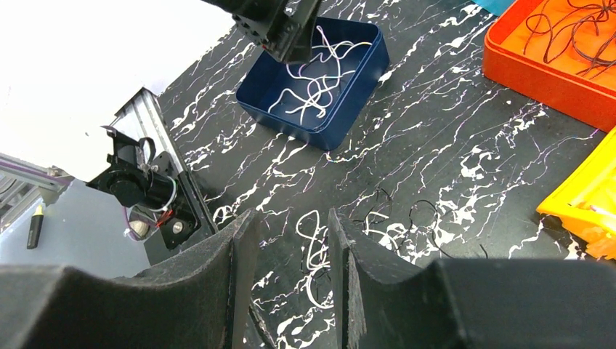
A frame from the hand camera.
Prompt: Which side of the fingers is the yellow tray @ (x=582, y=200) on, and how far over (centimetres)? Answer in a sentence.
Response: The TCP must translate sideways to align with the yellow tray @ (x=582, y=200), by 25.8 centimetres to the right.

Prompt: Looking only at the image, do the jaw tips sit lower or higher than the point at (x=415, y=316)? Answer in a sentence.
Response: The jaw tips are higher in the image.

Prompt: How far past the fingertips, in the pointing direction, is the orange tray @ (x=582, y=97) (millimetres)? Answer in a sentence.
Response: Along the tool axis, the orange tray @ (x=582, y=97) sits beyond the tool tip by 180 millimetres.

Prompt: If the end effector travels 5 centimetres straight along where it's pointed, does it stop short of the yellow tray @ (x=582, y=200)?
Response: yes

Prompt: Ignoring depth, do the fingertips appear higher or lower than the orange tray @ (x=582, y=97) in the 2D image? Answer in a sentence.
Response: The fingertips are lower in the 2D image.

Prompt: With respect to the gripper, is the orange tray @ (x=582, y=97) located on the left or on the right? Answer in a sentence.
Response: From the hand's current position, the orange tray @ (x=582, y=97) is to the right.

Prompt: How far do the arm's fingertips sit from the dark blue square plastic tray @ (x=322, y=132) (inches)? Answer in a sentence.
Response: Right now, the dark blue square plastic tray @ (x=322, y=132) is 11.1 inches from the gripper tips.

